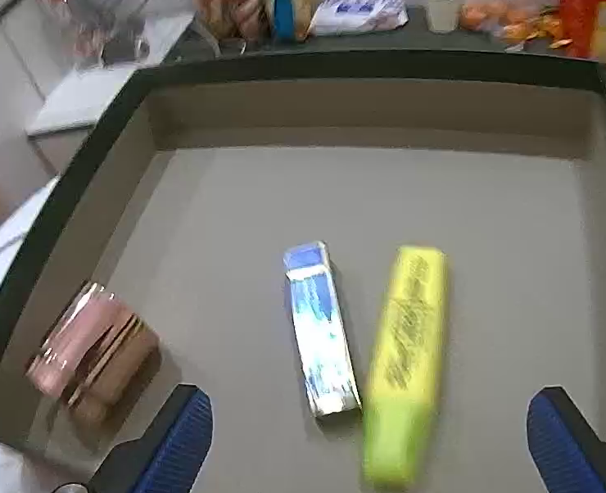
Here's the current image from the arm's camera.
[request] I'd like to know which is nearer the camera: the spot at pixel x=336, y=81 or the spot at pixel x=459, y=256.
[reply] spot at pixel x=459, y=256
[request] Depth check: is the spot at pixel x=270, y=397 in front of the spot at pixel x=173, y=101 from the camera's point of view?
[reply] Yes
[request] From where this photo was taken, how far away is the spot at pixel x=237, y=391? Give it in inches.
[reply] 8.6
[request] Where along the depth axis is the spot at pixel x=386, y=123, counting from the camera? Give it in inches.
[reply] 11.4
[request] Tell me the distance from the camera to the spot at pixel x=165, y=138. Give it in inches.
[reply] 13.2
[request] Could you work out the distance between the spot at pixel x=237, y=391 and the spot at pixel x=165, y=138? Give it in inches.
[reply] 7.6
[request] Next, the distance between the spot at pixel x=173, y=101 and the spot at pixel x=270, y=397. Give it in inches.
[reply] 8.1
[request] How far is the spot at pixel x=386, y=123 to the spot at pixel x=336, y=81? Give it in inches.
[reply] 1.5
